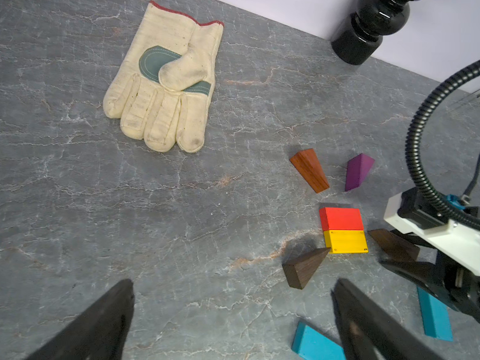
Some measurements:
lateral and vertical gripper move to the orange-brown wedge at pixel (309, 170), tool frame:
Right: 12 cm, down: 4 cm
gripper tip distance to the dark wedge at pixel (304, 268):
18 cm
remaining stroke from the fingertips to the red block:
17 cm
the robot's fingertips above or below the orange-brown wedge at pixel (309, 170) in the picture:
Below
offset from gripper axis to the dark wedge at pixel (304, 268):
Right: 9 cm, down: 11 cm
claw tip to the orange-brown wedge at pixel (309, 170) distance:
25 cm
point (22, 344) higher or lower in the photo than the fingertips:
Lower
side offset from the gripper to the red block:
Right: 16 cm
